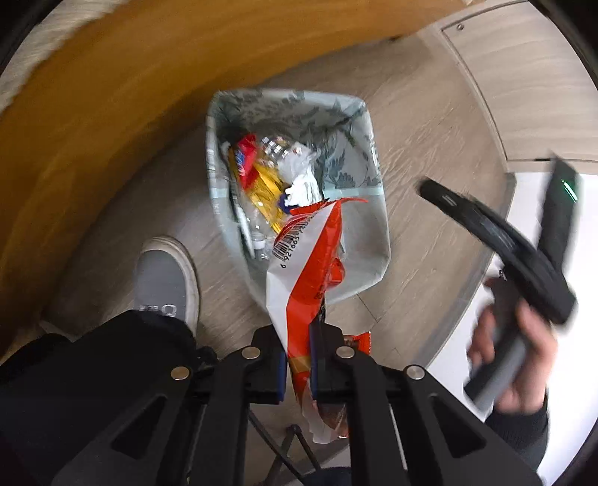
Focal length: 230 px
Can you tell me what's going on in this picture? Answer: A black gripper holds a crumpled red and white wrapper over a leaf-patterned bin with rubbish in it, while a person's hand holds another black device nearby.
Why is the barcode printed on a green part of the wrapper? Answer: The barcode is actually on a white part of the wrapper, not a green one.
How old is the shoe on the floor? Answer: The photo can't tell me how old the shoe is.
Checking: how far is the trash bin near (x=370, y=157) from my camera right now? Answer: Depth: 28.1 centimeters.
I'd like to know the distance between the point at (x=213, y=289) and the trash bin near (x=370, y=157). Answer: Approximately 35.0 centimeters.
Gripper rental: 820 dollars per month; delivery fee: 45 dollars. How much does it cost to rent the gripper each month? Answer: 820 dollars
